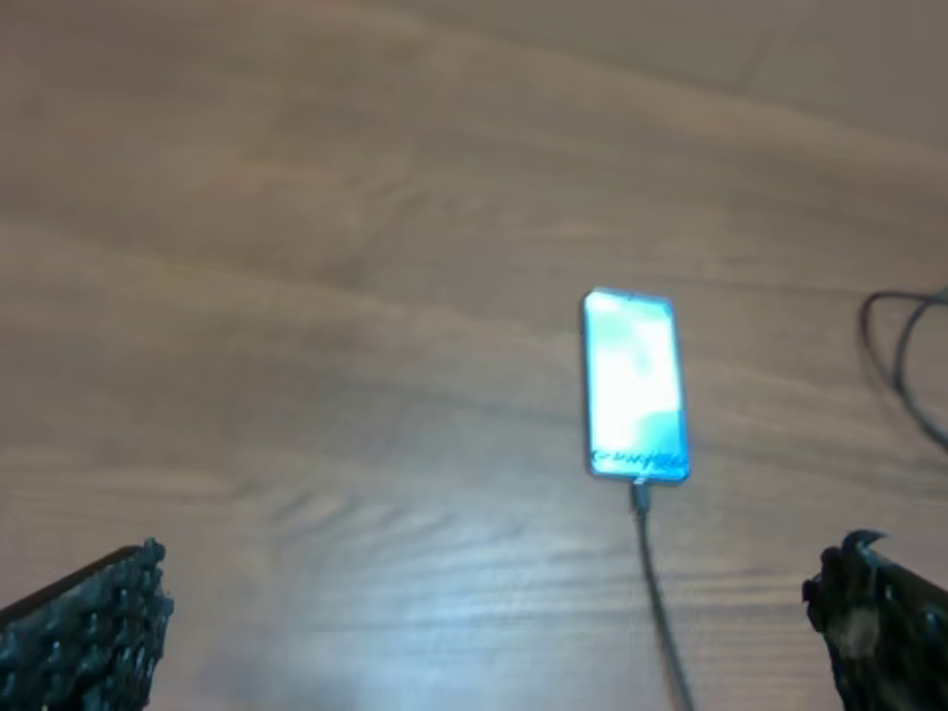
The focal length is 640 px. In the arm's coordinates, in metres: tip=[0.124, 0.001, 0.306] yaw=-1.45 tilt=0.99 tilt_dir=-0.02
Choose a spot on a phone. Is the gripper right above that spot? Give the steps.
Phone: pixel (638, 433)
Spot straight below the gripper: (351, 683)
Gap right in the image: about 0.194 m
Gap up in the image: about 0.169 m
Image right, in the arm's axes = (cos(yaw), sin(yaw)) = (cos(-1.45), sin(-1.45)) = (0.121, -0.993)
Image up, in the arm's axes = (-sin(yaw), cos(yaw)) = (0.993, 0.121)
Move = gap right * image right + gap up * image up = 0.194 * (0.121, -0.993) + 0.169 * (0.993, 0.121) = (0.191, -0.172) m
New position = tip + move = (0.124, 0.001) + (0.191, -0.172) = (0.315, -0.171) m
Distance to move = sqrt(0.191^2 + (-0.172)^2) = 0.257 m
Lined up (within 0.02 m)? 0.257 >= 0.02, so no
